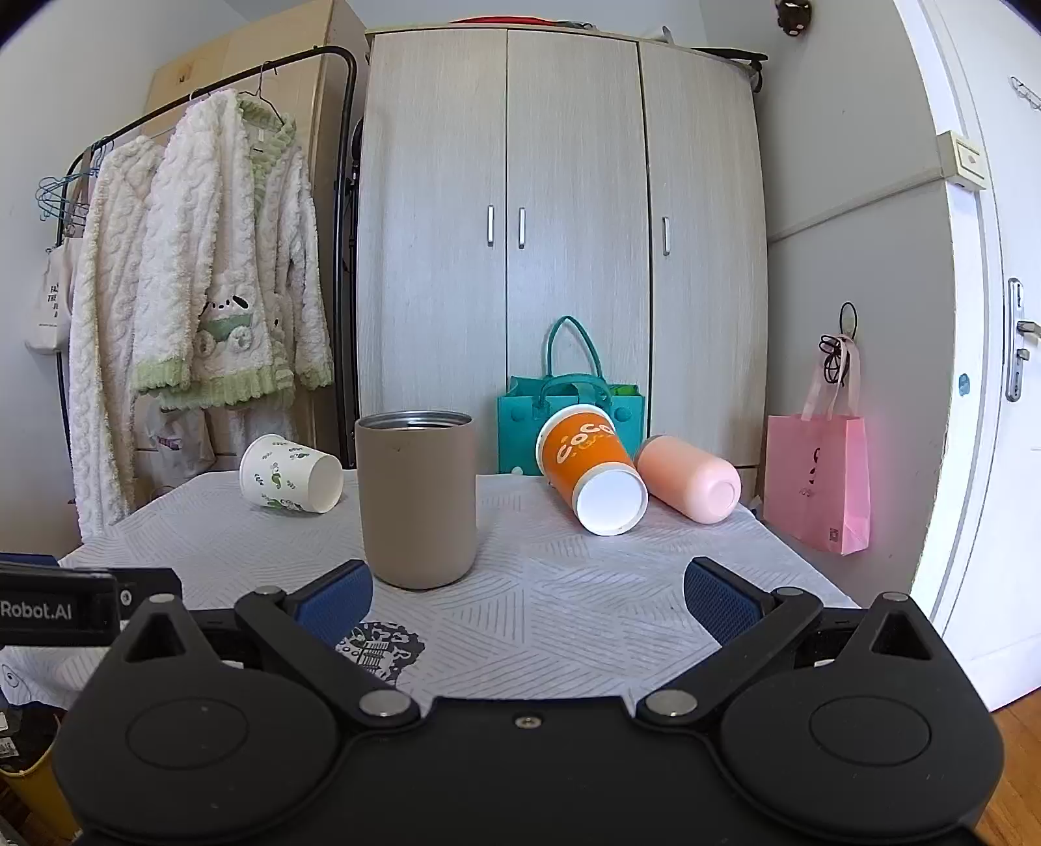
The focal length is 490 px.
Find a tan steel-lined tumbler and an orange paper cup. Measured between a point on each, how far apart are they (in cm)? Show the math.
Tan steel-lined tumbler: pixel (417, 459), depth: about 26.5 cm
Orange paper cup: pixel (580, 453), depth: about 40.4 cm
Gap across the image: about 10.5 cm
Depth gap = 40.4 - 26.5 = 13.9 cm
Straight-line distance = sqrt(gap across the image^2 + depth gap^2) = sqrt(10.5^2 + 13.9^2) = 17.4 cm
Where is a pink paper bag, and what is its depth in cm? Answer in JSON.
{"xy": [814, 492], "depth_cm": 86.0}
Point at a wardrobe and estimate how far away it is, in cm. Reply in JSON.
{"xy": [544, 174], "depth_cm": 100.7}
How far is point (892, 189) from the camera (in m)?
0.60
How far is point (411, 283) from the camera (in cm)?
103.7
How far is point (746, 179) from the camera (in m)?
1.05
